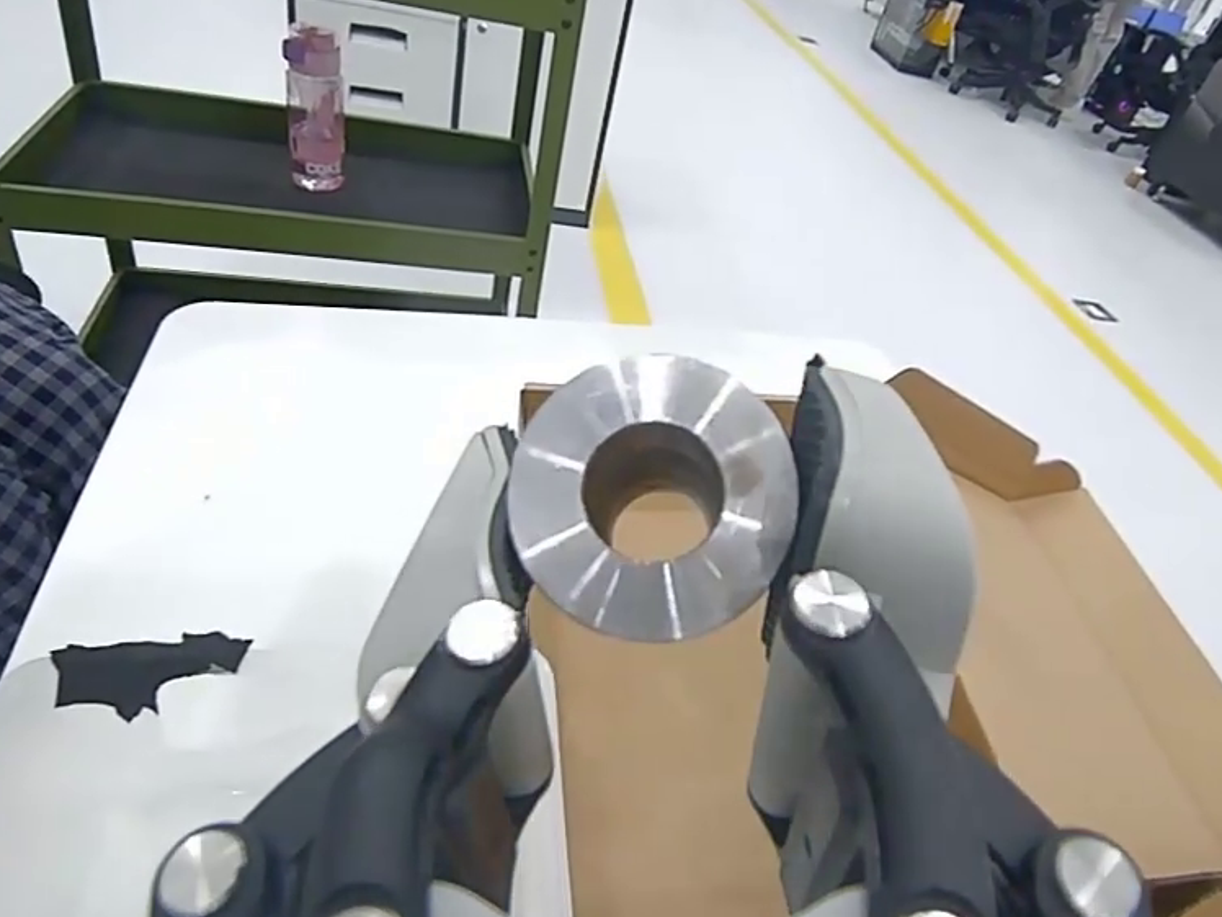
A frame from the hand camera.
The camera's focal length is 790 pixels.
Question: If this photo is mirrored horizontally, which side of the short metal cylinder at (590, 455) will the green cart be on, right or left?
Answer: Right.

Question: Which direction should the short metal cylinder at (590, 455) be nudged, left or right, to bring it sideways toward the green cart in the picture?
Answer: Left.

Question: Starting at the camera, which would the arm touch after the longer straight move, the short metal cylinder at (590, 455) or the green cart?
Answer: The green cart.

